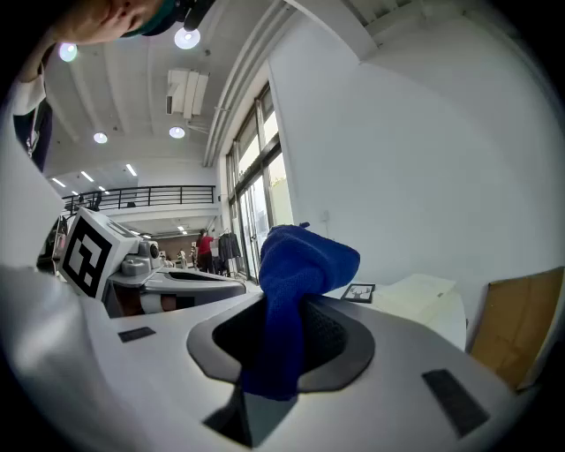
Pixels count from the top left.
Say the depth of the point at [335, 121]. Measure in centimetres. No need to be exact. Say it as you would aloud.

Eighty-eight centimetres

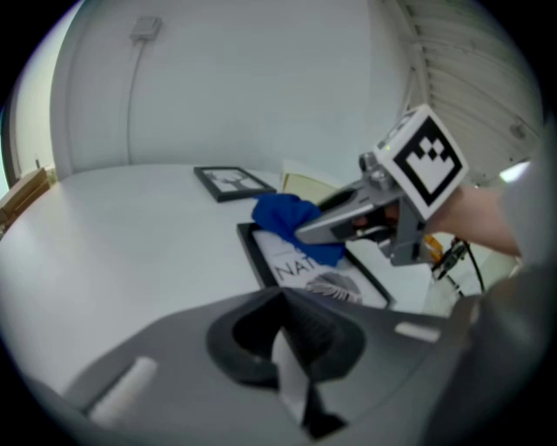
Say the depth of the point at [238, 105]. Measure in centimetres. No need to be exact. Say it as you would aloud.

Thirty-nine centimetres

